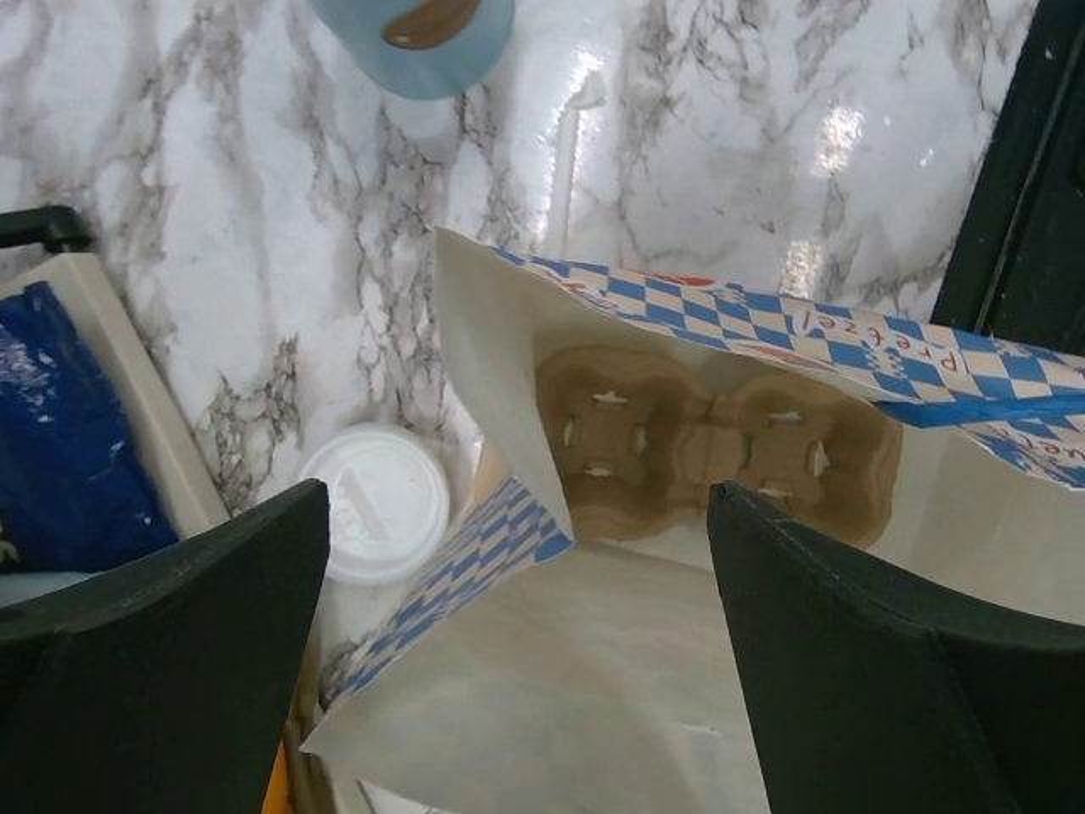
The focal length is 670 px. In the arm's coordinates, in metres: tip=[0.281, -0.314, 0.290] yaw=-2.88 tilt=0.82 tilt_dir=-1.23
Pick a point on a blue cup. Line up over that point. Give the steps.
Blue cup: at (424, 50)
Going straight down, the gripper lands at: (571, 421)
Error right in the picture: about -0.072 m
Error up in the picture: about 0.193 m
Picture right, in the arm's axes = (cos(yaw), sin(yaw)) = (cos(-2.88), sin(-2.88)) = (-0.966, -0.259)
Picture up, in the arm's axes = (-sin(yaw), cos(yaw)) = (0.259, -0.966)
Move = error right * picture right + error up * picture up = -0.072 * (-0.966, -0.259) + 0.193 * (0.259, -0.966) = (0.120, -0.168) m
Target = tip + move = (0.281, -0.314) + (0.120, -0.168) = (0.401, -0.482) m
Length of the move = sqrt(0.120^2 + (-0.168)^2) = 0.206 m
Lined up before moving (within 0.02 m)? 0.206 >= 0.02, so no
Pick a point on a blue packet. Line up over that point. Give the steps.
Blue packet: at (80, 509)
Going straight down, the gripper lands at: (571, 421)
Error right in the picture: about -0.284 m
Error up in the picture: about -0.050 m
Picture right, in the arm's axes = (cos(yaw), sin(yaw)) = (cos(-2.88), sin(-2.88)) = (-0.966, -0.259)
Picture up, in the arm's axes = (-sin(yaw), cos(yaw)) = (0.259, -0.966)
Move = error right * picture right + error up * picture up = -0.284 * (-0.966, -0.259) + (-0.050) * (0.259, -0.966) = (0.261, 0.122) m
Target = tip + move = (0.281, -0.314) + (0.261, 0.122) = (0.542, -0.192) m
Length of the move = sqrt(0.261^2 + 0.122^2) = 0.288 m
Lined up before moving (within 0.02 m)? 0.288 >= 0.02, so no
